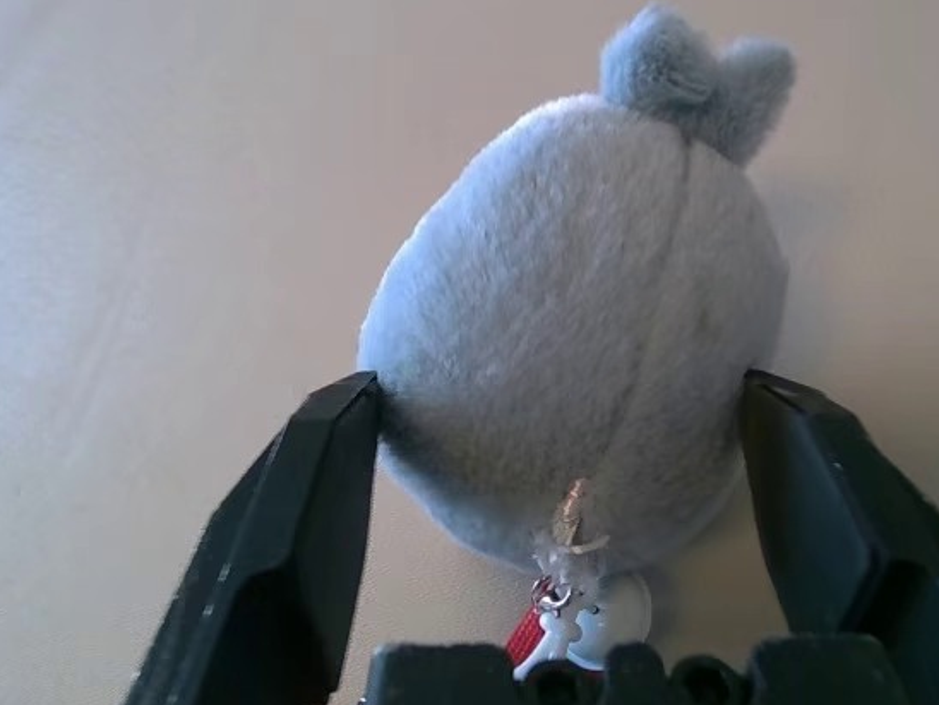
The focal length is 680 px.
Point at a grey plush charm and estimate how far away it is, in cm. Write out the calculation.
Location: (576, 340)
Edge pixels: (497, 558), (673, 14)
Apparent span = sqrt((673 - 497)**2 + (558 - 14)**2) = 572 px
Real span ~ 9.7 cm
Distance = focal length * real span / apparent span = 680 * 9.7 / 572 = 11.5 cm
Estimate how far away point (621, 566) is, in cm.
12.2
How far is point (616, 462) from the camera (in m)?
0.113
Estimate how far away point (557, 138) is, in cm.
11.1
